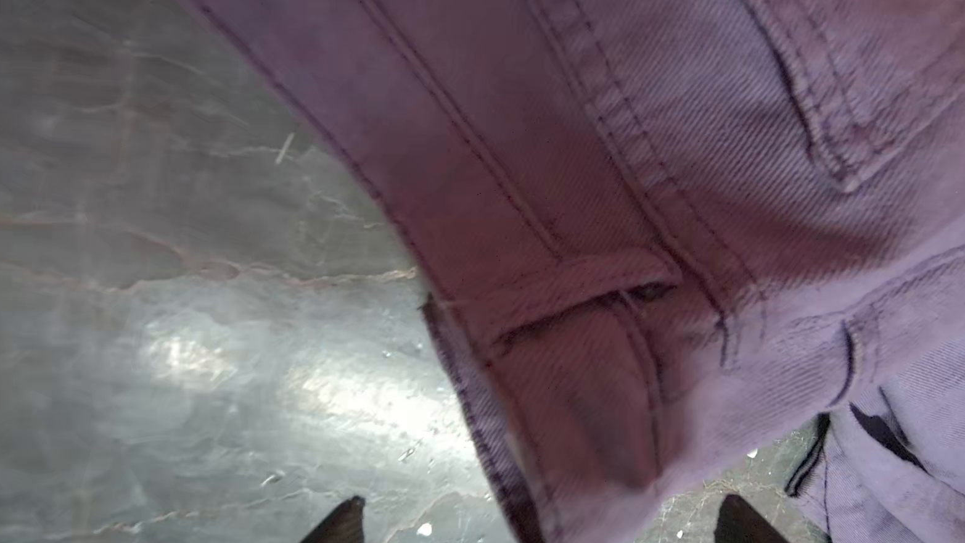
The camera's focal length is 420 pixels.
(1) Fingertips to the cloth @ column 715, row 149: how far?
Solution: 9.1 cm, roughly.
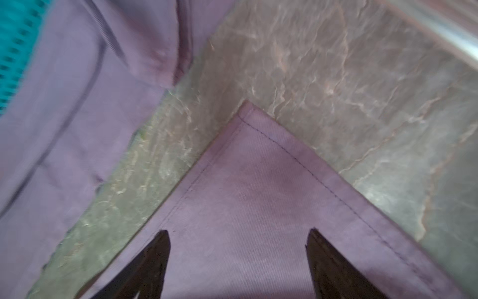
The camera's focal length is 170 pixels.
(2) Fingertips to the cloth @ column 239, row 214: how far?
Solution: 4.9 cm, roughly.
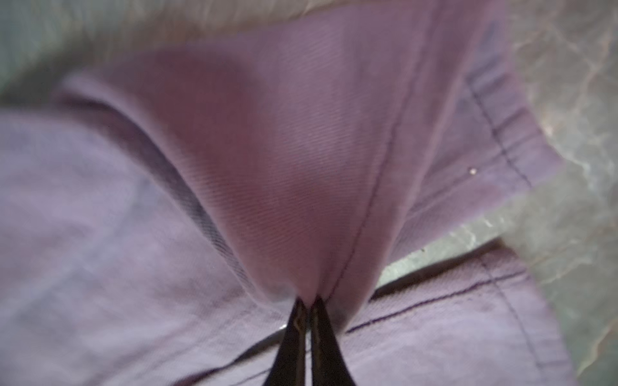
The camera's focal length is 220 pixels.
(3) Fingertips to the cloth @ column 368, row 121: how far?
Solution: 8.0 cm, roughly.
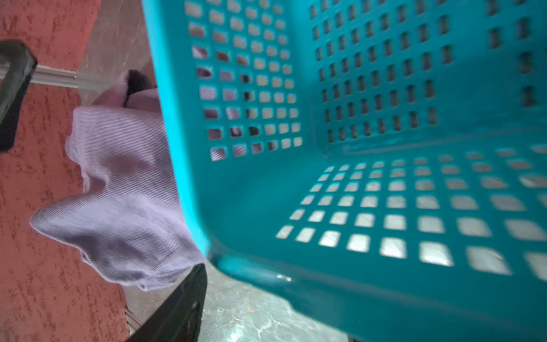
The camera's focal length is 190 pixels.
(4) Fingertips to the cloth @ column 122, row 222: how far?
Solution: 16.5 cm, roughly.
